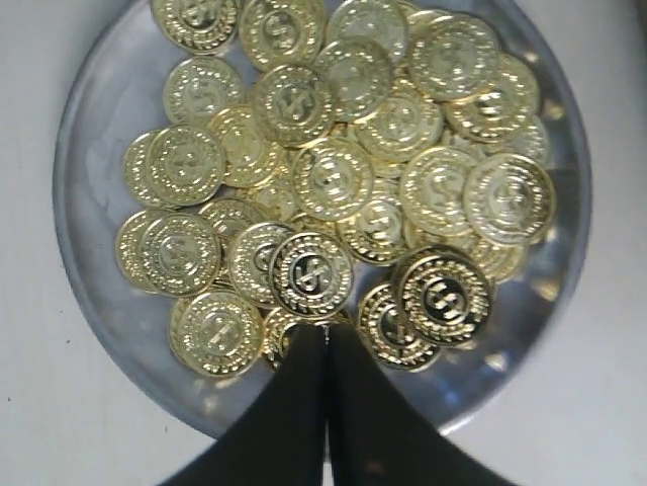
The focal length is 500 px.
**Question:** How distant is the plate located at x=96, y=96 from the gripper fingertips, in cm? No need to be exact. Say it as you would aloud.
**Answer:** Fifteen centimetres

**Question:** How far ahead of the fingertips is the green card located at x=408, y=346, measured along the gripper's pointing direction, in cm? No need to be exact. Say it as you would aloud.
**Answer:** Not in the image

